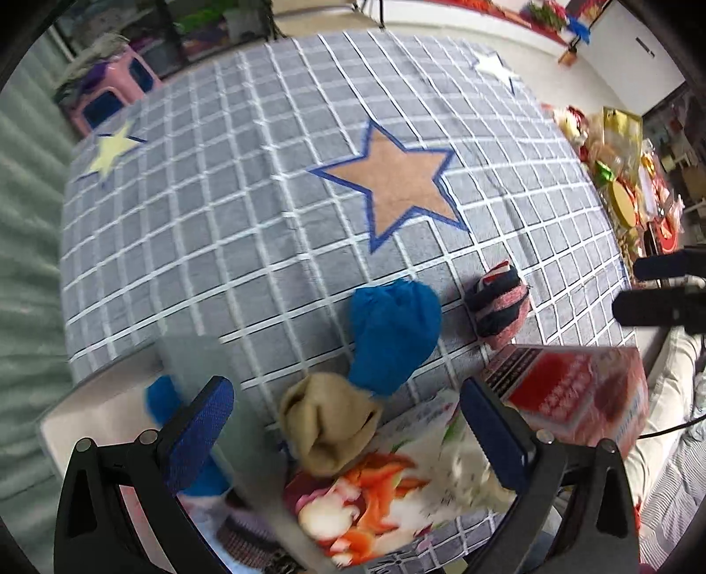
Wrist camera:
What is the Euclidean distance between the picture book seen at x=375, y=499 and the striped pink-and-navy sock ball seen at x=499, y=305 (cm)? Somewhere around 16.6 cm.
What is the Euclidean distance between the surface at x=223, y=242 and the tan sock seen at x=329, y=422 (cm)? Somewhere around 17.4 cm.
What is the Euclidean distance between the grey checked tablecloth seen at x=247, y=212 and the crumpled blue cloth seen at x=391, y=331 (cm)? Somewhere around 16.6 cm.
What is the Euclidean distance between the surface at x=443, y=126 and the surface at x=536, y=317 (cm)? Somewhere around 23.9 cm.
